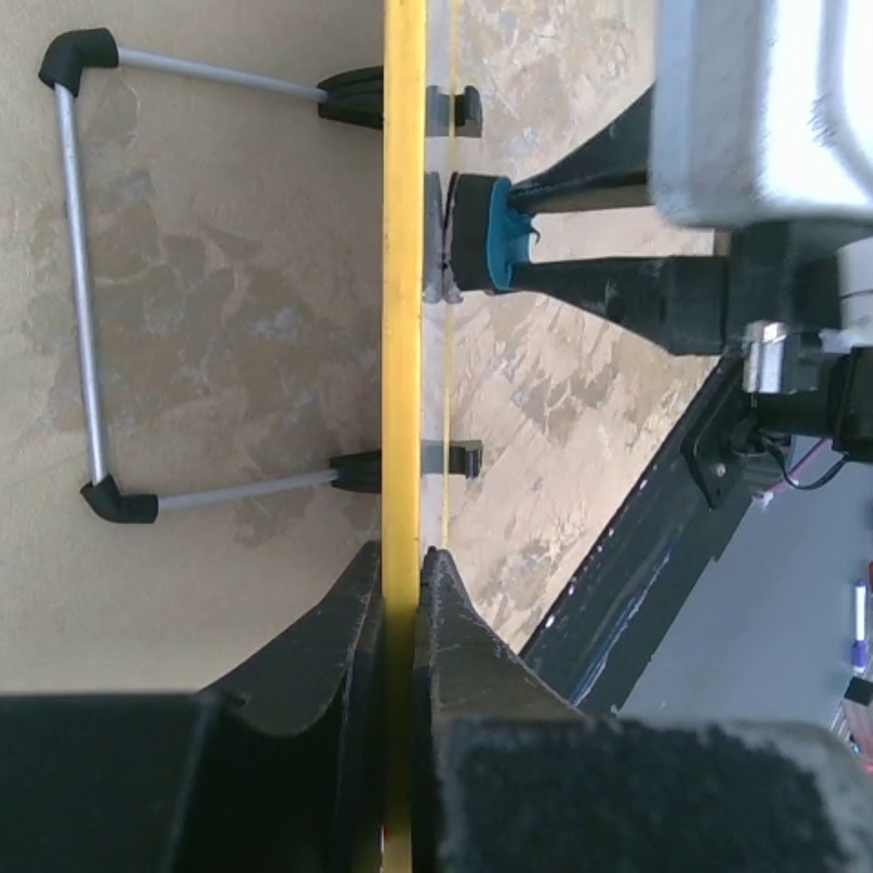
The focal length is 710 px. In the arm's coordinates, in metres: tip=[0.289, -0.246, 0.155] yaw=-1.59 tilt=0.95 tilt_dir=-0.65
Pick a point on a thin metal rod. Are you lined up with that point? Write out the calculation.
Thin metal rod: at (130, 55)
Spot straight below the gripper: (167, 468)
Error right in the picture ~ -0.010 m
Error up in the picture ~ 0.138 m
Picture right, in the arm's axes = (cos(yaw), sin(yaw)) = (cos(-1.59), sin(-1.59)) = (-0.019, -1.000)
Picture up, in the arm's axes = (-sin(yaw), cos(yaw)) = (1.000, -0.019)
Move = error right * picture right + error up * picture up = -0.010 * (-0.019, -1.000) + 0.138 * (1.000, -0.019) = (0.138, 0.007) m
Target = tip + move = (0.289, -0.246) + (0.138, 0.007) = (0.427, -0.239) m
Distance to move = sqrt(0.138**2 + 0.007**2) = 0.138 m
Lined up (within 0.02 m)? 0.138 >= 0.02, so no
